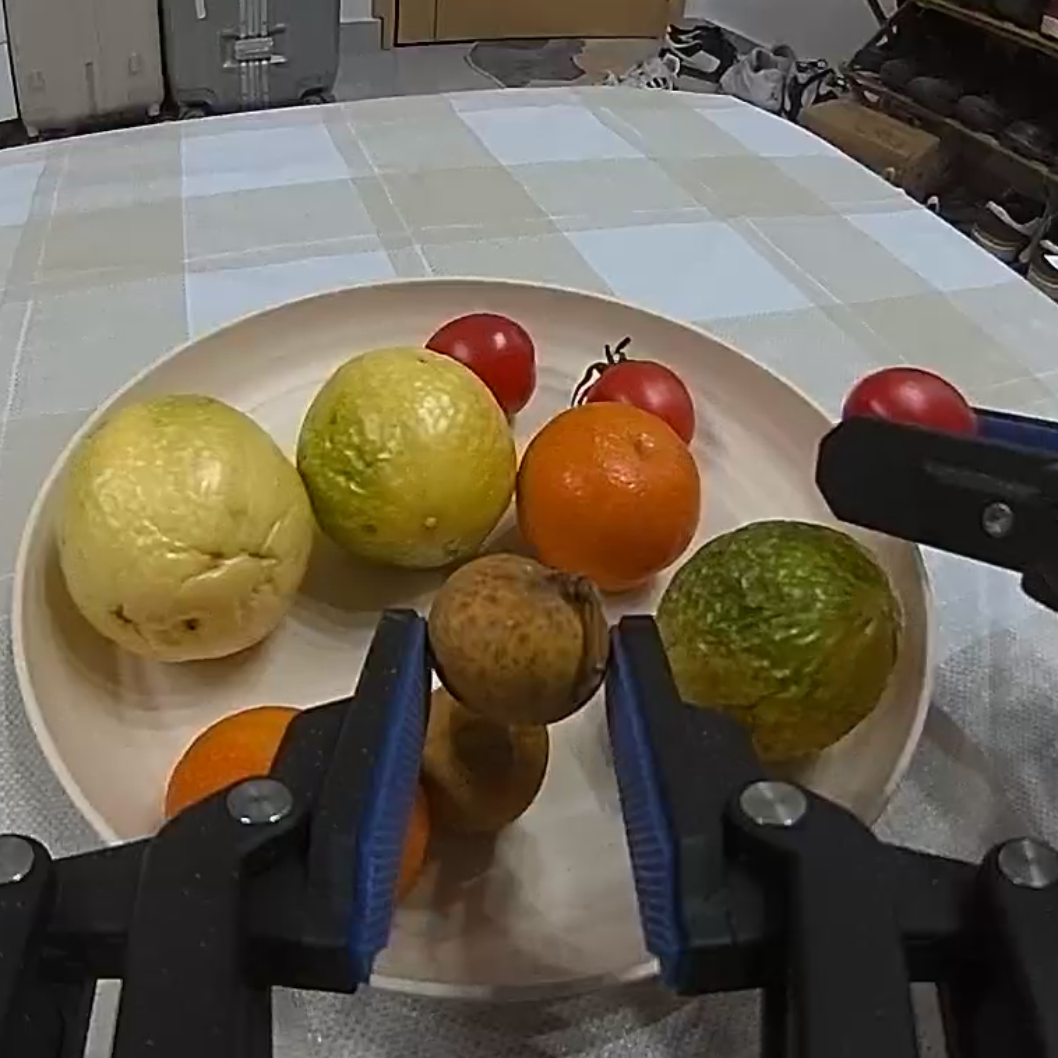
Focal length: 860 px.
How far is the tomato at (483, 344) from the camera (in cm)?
26.5
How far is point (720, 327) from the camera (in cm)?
34.1
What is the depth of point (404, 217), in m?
0.41
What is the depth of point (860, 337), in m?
0.34
